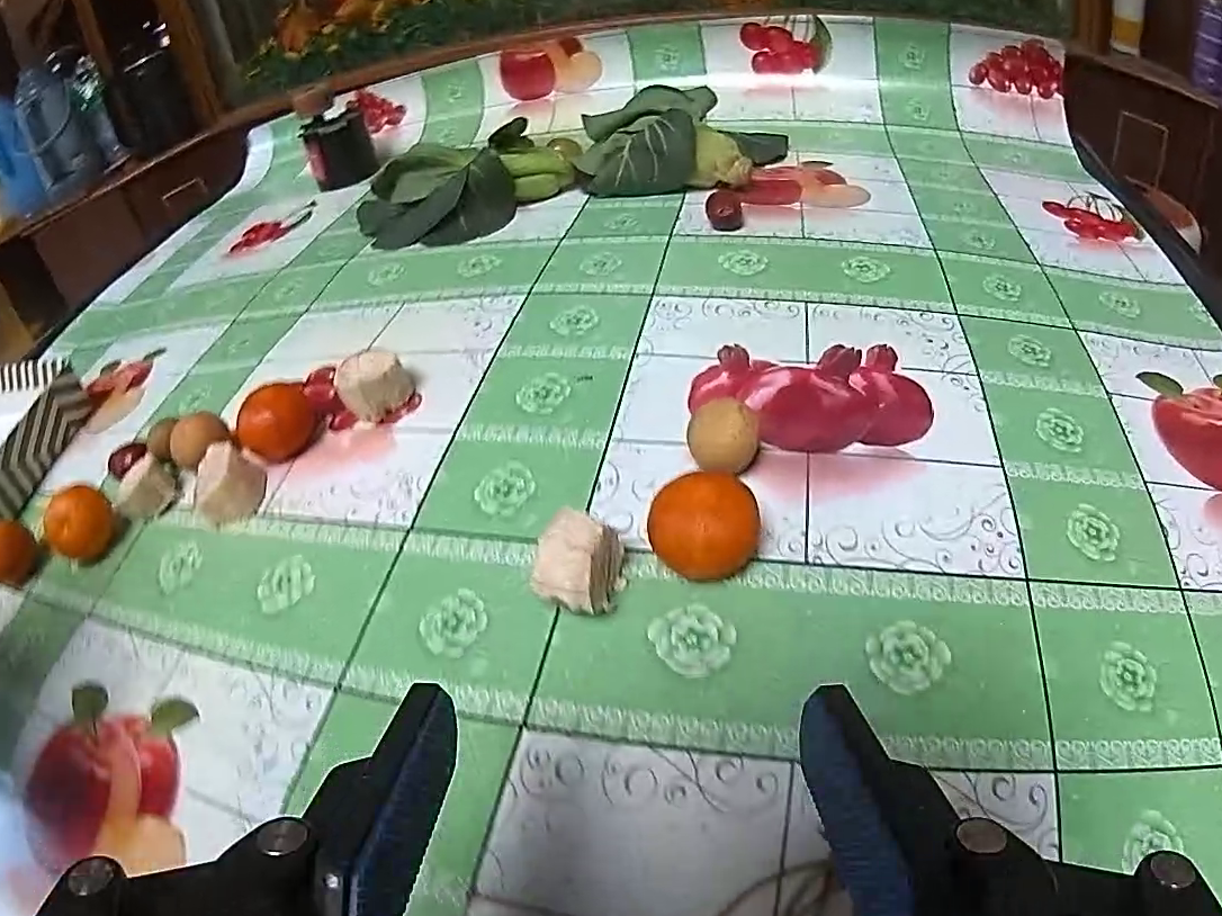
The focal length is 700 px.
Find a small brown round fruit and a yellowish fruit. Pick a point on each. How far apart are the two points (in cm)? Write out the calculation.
Small brown round fruit: at (205, 428), depth ≈ 25.5 cm
Yellowish fruit: at (724, 432), depth ≈ 21.0 cm
Offset across the image ≈ 20.7 cm
Depth offset = 25.5 − 21.0 = 4.5 cm
Straight-line distance = √(offset across the image² + depth offset²) = √(20.7² + 4.5²) = 21.2 cm
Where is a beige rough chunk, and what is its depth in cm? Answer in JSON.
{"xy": [230, 488], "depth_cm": 23.6}
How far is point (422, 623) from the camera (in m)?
0.201
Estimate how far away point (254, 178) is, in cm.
59.4
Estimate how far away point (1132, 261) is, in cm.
28.9
